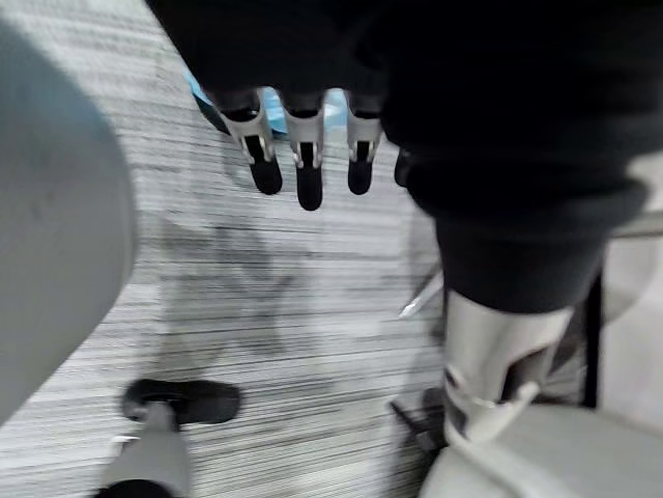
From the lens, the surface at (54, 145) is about 145 mm away.
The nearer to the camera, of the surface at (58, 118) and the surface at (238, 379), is the surface at (58, 118).
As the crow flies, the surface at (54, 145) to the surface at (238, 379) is 493 mm.
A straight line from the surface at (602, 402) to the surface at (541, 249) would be 1056 mm long.
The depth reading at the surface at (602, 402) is 800 mm.
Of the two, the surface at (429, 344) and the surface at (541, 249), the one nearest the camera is the surface at (541, 249).
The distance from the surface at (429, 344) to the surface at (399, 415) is 163 mm.
